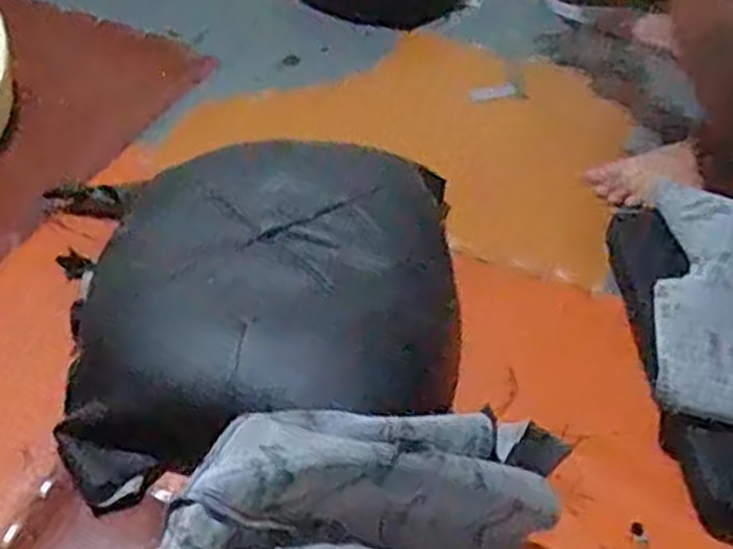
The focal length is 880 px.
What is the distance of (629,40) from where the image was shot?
145.7cm

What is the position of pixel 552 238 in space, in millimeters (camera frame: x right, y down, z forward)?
(235, -46, 1124)

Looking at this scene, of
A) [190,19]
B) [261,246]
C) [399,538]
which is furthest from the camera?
[190,19]

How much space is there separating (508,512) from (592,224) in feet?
1.67

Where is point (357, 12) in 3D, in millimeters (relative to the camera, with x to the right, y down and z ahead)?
(-14, -437, 1468)

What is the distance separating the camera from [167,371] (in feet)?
2.79

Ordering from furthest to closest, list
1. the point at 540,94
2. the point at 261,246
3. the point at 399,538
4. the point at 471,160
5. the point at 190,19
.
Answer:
the point at 190,19
the point at 540,94
the point at 471,160
the point at 261,246
the point at 399,538

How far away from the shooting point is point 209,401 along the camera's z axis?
0.82m

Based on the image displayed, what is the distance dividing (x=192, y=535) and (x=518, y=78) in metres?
1.02

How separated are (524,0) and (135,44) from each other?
2.128 feet

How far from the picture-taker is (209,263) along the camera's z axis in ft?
2.97

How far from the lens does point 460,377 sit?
0.95m

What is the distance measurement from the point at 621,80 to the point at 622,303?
0.53 meters

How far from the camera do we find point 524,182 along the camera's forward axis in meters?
1.20

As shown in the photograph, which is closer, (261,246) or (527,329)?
(261,246)

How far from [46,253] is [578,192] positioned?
2.239 feet

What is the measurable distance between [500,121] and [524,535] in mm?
710

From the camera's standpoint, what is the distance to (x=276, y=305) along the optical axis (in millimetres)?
850

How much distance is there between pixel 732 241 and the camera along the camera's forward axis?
1.00 metres

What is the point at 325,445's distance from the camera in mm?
623

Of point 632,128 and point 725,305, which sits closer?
point 725,305

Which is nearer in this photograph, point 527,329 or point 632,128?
point 527,329

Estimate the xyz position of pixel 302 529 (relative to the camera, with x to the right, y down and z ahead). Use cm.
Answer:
(-4.6, 18.4, 63.4)
